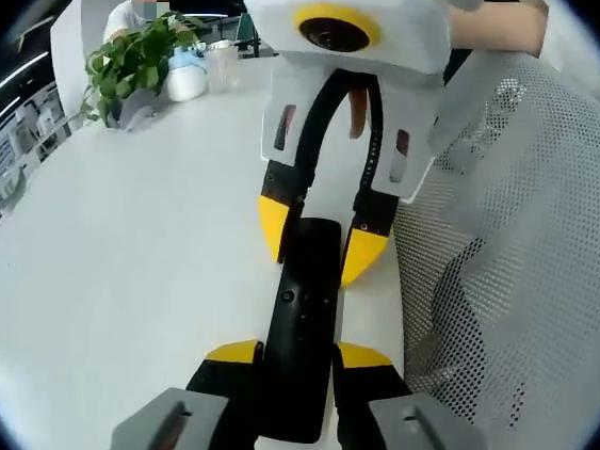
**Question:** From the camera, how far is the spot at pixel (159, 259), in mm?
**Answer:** 164 mm

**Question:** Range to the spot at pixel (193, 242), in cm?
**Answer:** 17.6 cm

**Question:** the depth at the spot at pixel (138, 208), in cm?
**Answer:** 20.4 cm

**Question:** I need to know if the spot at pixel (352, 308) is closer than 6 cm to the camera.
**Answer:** No

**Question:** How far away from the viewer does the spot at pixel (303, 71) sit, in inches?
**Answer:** 3.8 in

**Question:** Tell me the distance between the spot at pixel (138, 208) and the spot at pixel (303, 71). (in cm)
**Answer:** 22.0 cm

